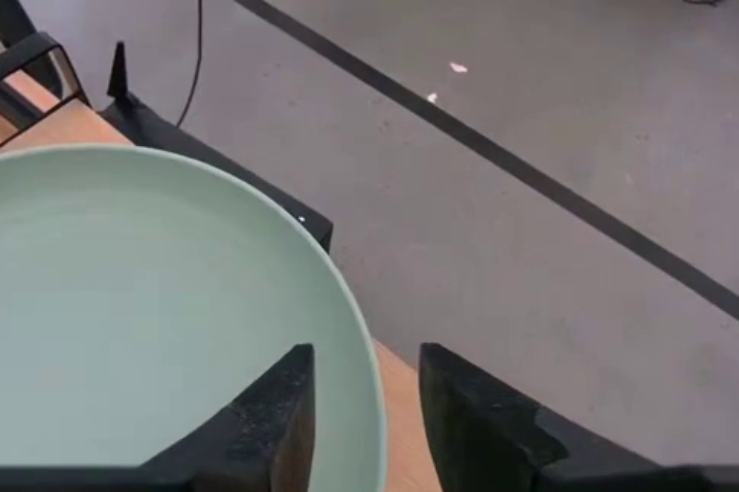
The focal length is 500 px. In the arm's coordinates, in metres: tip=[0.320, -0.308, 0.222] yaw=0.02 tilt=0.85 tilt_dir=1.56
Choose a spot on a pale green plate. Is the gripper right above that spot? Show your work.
Pale green plate: at (83, 282)
Where the gripper would land: (353, 414)
Error right in the picture ≈ -0.099 m
Error up in the picture ≈ 0.050 m
Picture right, in the arm's axes = (cos(yaw), sin(yaw)) = (cos(0.02), sin(0.02)) = (1.000, 0.020)
Picture up, in the arm's axes = (-sin(yaw), cos(yaw)) = (-0.020, 1.000)
Move = error right · picture right + error up · picture up = -0.099 · (1.000, 0.020) + 0.050 · (-0.020, 1.000) = (-0.100, 0.048) m
New position = tip + move = (0.320, -0.308) + (-0.100, 0.048) = (0.220, -0.260) m
Distance to move = √((-0.100)² + 0.048²) = 0.111 m
Lined up (within 0.02 m)? 0.111 ≥ 0.02, so no
